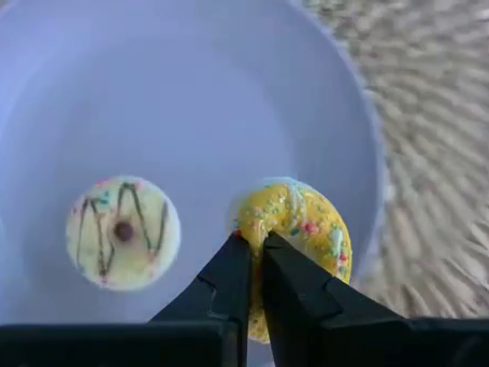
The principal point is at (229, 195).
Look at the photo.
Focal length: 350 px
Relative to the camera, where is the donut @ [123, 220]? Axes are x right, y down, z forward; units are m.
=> (-0.044, 0.012, 0.149)
